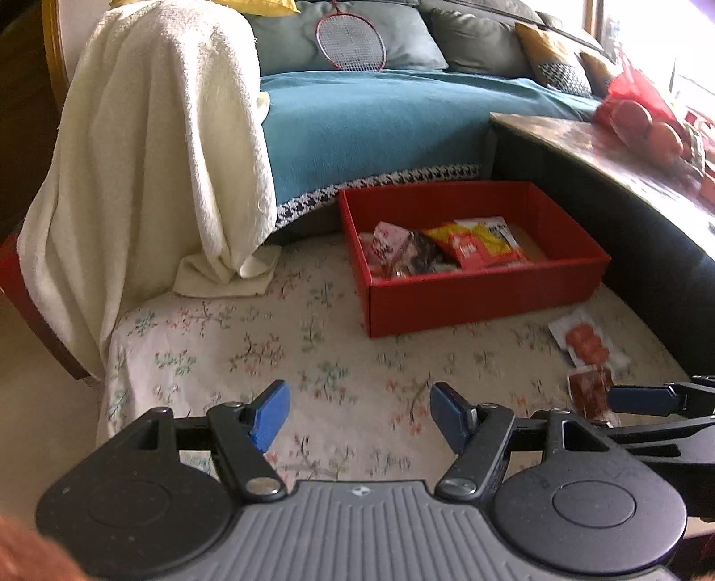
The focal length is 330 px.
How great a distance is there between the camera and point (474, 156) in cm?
46.6

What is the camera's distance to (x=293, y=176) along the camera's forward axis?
0.352 m

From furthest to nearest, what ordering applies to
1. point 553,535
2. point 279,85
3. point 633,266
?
point 279,85 > point 633,266 > point 553,535

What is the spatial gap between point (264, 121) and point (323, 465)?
16.87 inches

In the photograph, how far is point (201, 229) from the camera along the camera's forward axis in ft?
1.002

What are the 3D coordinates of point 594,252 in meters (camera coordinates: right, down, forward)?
(0.279, -0.070, 0.321)

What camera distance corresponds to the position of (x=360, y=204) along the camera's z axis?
0.409 meters

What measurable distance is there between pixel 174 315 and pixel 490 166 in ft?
1.697

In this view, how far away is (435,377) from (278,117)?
38.0 cm

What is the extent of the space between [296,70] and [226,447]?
90.0 cm

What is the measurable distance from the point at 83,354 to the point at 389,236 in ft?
1.443

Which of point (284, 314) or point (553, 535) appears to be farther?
point (284, 314)

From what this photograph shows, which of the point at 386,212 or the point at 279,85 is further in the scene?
the point at 279,85

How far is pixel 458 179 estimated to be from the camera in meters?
0.474

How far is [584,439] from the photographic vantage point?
0.247ft

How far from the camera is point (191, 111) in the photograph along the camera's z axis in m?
0.235

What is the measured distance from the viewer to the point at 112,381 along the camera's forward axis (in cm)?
27.3

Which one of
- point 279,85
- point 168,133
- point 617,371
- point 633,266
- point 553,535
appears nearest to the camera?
point 553,535

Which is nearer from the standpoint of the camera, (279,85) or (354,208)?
(354,208)

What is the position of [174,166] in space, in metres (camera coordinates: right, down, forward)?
(-0.187, -0.146, 0.275)

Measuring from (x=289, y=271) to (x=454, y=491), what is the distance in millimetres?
361

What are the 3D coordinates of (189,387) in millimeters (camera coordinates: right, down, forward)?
(-158, 71, 275)

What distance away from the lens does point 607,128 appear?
1.799 feet
